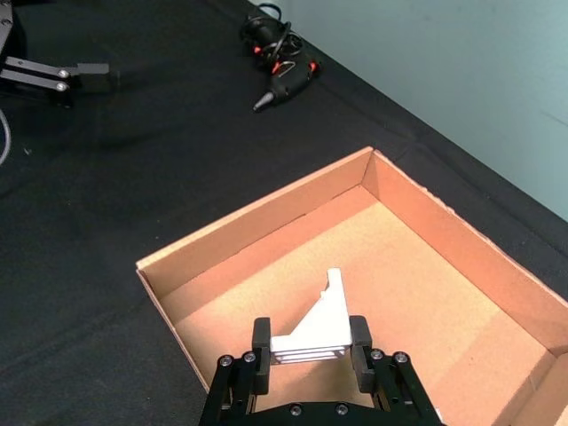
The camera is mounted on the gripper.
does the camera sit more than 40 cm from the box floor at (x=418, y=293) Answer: No.
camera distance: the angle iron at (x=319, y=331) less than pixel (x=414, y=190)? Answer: Yes.
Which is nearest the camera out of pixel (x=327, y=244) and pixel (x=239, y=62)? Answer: pixel (x=327, y=244)
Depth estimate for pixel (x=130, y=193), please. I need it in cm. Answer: 28.5
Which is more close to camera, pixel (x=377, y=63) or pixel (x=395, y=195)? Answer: pixel (x=395, y=195)
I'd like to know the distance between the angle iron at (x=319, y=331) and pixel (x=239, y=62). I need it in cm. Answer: 37.3
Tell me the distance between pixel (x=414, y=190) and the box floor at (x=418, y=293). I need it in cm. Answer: 7.8
